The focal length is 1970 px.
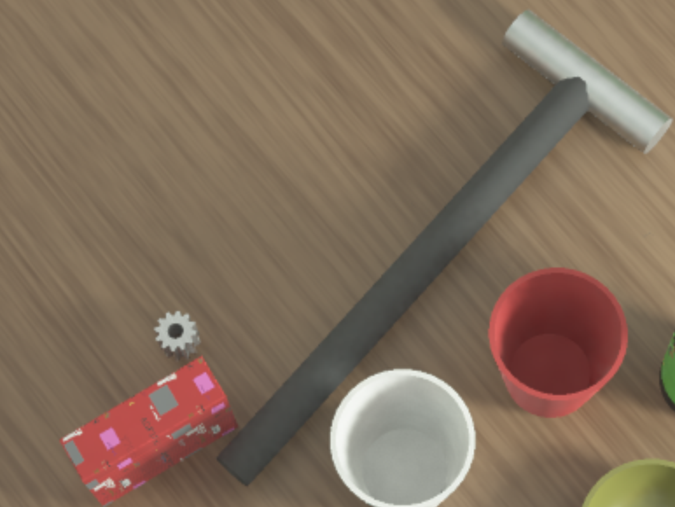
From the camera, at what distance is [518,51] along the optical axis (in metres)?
1.194

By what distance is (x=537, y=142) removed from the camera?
3.829ft

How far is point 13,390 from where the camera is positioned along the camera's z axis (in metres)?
1.160

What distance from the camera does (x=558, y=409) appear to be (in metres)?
1.099

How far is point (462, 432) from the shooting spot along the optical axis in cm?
107.3

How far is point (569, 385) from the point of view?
1.141 metres
